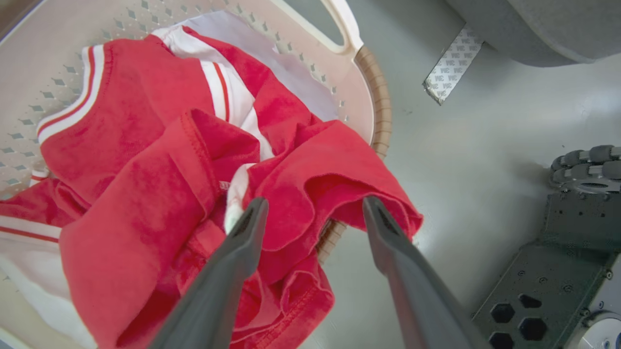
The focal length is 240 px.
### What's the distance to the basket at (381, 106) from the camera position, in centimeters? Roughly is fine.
16 cm.

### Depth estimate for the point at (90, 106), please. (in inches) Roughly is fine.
7 in.

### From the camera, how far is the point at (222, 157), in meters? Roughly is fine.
0.18 m.

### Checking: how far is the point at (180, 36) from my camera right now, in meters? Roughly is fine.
0.19 m.

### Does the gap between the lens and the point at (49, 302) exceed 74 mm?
Yep.

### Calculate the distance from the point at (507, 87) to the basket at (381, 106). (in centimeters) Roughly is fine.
36 cm.

